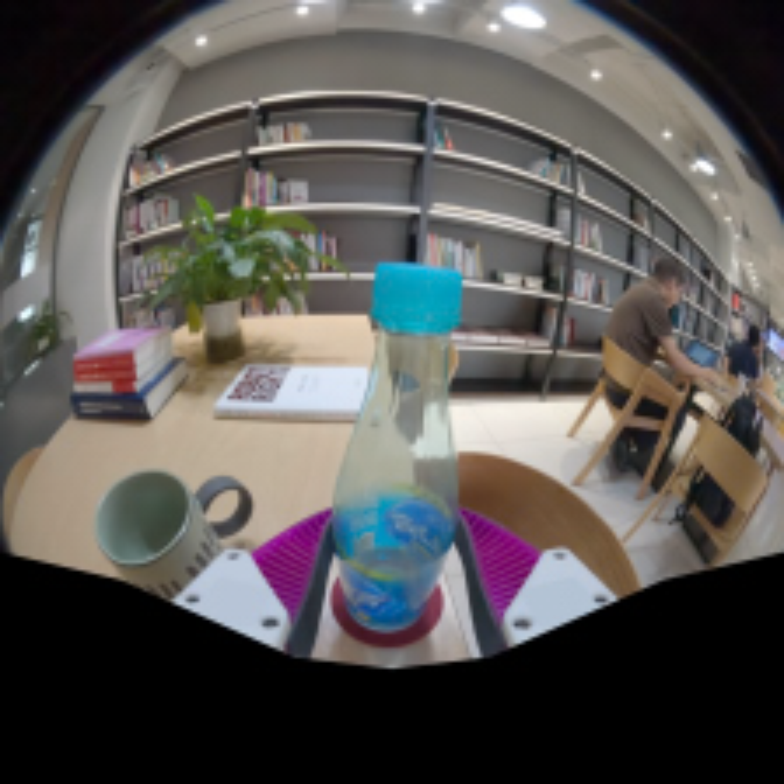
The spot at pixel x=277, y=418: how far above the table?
Its height is 0.0cm.
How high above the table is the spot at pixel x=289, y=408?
Its height is 1.7cm.
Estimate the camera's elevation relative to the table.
It's 23.5cm up.
